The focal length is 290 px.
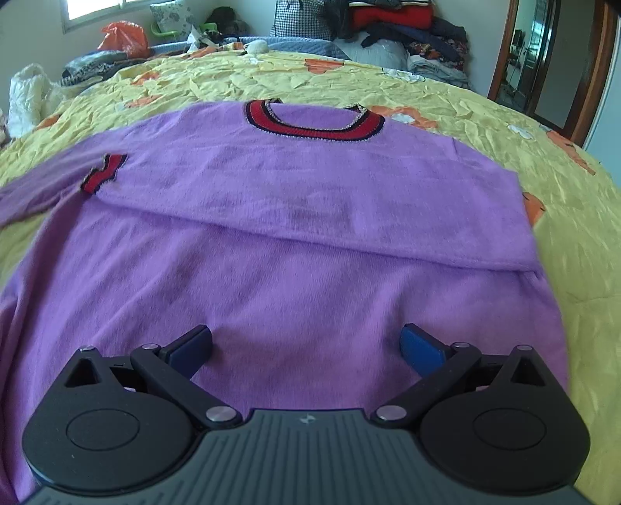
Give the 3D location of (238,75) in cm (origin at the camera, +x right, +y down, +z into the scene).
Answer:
(-13.3, -36.1, 47.2)

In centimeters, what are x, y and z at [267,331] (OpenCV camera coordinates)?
(-2.1, 3.7, 14.8)

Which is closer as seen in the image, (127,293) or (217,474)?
(217,474)

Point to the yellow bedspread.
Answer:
(562, 202)

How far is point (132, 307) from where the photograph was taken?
0.151 m

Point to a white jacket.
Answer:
[25,101]

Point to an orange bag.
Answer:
[122, 35]

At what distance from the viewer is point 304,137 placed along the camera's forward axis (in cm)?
28.6

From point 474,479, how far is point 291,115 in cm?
34.9

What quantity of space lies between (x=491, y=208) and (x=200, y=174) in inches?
10.13

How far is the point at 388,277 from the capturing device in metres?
0.172

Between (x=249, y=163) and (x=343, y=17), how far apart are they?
1860mm

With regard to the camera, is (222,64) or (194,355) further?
(222,64)

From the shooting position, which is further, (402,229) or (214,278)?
(402,229)

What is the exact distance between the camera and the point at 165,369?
72 mm

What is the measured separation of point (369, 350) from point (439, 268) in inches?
3.07

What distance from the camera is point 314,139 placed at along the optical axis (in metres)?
0.285

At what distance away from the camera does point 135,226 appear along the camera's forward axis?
19.8 centimetres

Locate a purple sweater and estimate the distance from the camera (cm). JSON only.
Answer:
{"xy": [310, 241], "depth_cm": 18.8}

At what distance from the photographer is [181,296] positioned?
0.159m

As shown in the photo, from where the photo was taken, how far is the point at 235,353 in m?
0.139
